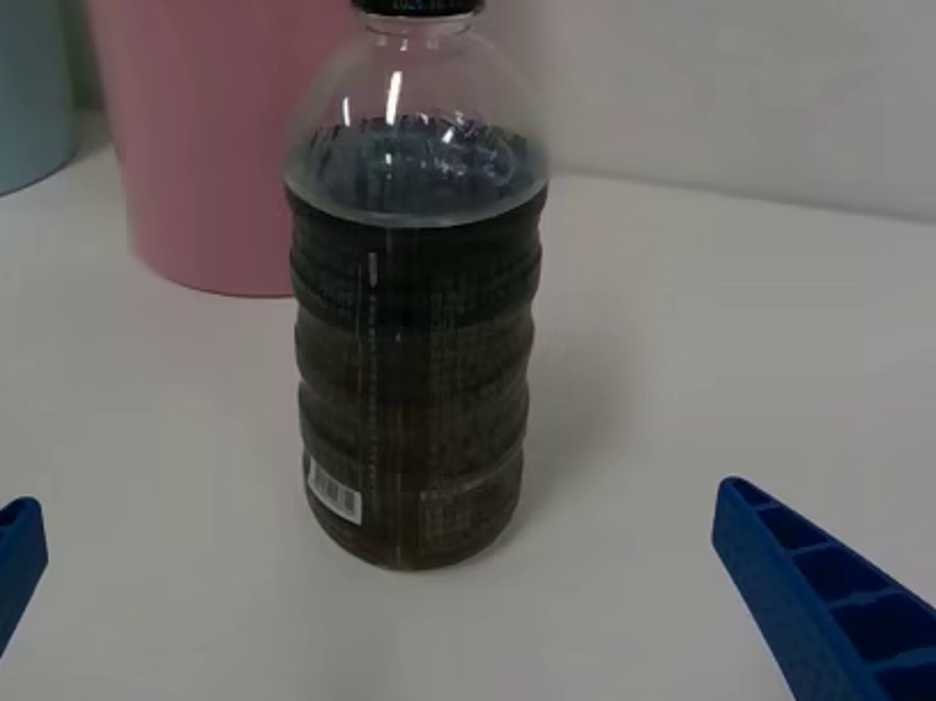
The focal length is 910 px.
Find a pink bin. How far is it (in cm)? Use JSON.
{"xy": [235, 3], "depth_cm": 34.0}
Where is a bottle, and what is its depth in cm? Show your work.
Position in the image: (410, 299)
Edges: (290, 225), (542, 247)
Span in pixels = sqrt((542 - 290)^2 + (247 - 225)^2) = 253 px
Actual span: about 6.5 cm
Depth = focal length * actual span / span in pixels = 910 * 6.5 / 253 = 23.4 cm
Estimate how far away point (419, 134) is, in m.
0.21
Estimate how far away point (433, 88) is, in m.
0.21
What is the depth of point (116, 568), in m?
0.28
